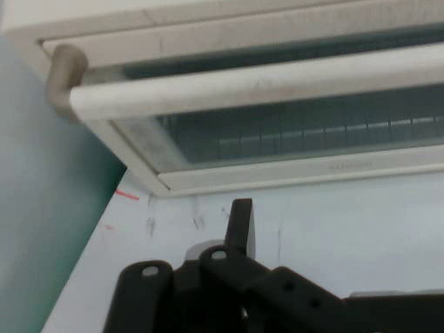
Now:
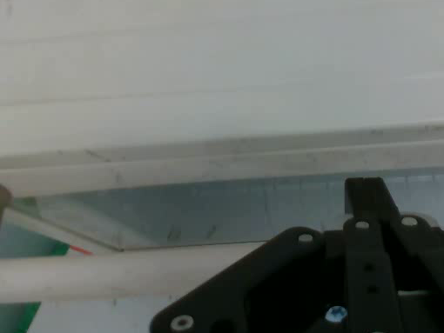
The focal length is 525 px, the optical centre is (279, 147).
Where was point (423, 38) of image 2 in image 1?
out of view
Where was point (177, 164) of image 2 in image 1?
[200, 28]
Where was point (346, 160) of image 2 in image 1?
[315, 23]
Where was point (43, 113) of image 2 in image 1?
out of view
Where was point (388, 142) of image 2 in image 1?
[340, 1]
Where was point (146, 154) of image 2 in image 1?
[180, 16]
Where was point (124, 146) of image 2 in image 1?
[166, 7]
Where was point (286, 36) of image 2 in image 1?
out of view
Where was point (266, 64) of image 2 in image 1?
out of view
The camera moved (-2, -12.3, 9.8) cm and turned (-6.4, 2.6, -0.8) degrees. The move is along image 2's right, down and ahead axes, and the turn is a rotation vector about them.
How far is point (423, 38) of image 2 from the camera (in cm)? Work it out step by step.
In image 1: out of view, so can't triangulate
Depth ≈ 21.6 cm
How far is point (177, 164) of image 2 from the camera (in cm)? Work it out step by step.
In image 1: (200, 28)
Lens distortion: small
Corrected for the turn = (200, 28) rotated by (6.4, -2.6, 0.8) degrees = (175, -38)
Parallax in y = -38 - 164 = -202 px
Pixels from centre = -38 - 147 = -185 px
Depth = (focal length * move down - pixels from centre * move ahead) / parallax = (525 * (-12.3) - (-185) * 9.8) / (-202) = (-6457.5 - (-1813)) / (-202) = -4644.5 / (-202) = 23.0 cm
